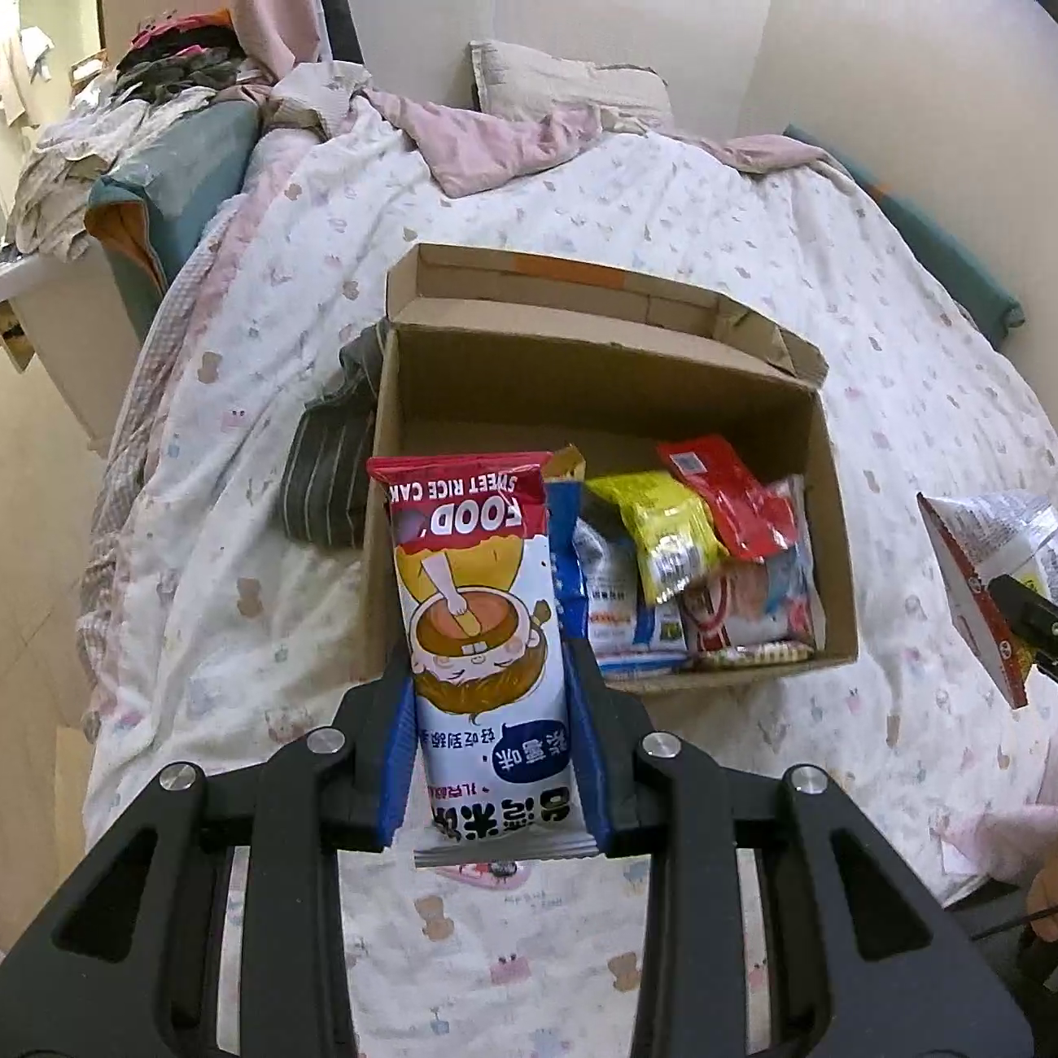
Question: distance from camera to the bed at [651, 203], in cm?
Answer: I'd say 63.4 cm.

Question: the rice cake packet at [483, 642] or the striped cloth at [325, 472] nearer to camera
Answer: The rice cake packet is nearer the lens.

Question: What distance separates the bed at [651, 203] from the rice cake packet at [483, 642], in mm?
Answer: That's roughly 783 mm.

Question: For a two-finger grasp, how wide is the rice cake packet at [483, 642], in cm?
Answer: I'd put it at 3.2 cm.

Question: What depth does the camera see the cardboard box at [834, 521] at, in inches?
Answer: Roughly 10.5 in.

